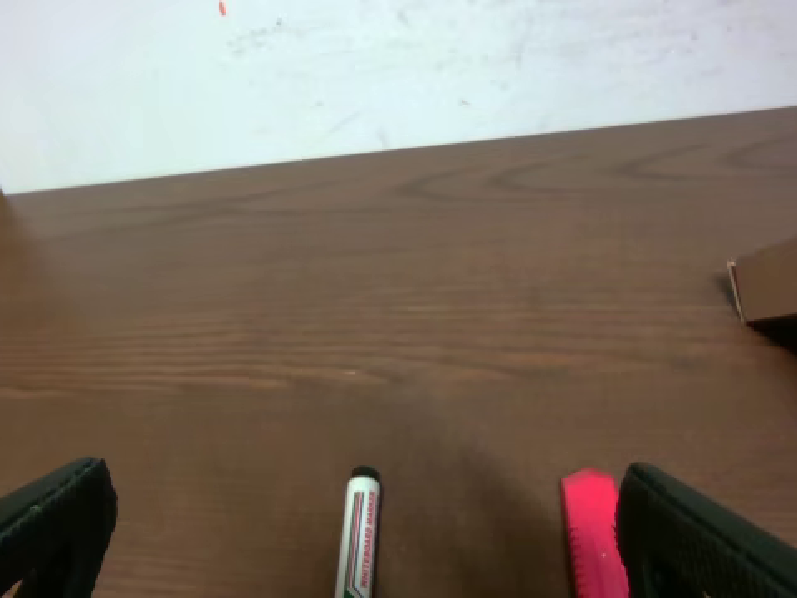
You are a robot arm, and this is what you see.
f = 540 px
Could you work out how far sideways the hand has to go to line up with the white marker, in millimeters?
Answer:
right by 3
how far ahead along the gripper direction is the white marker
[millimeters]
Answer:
123
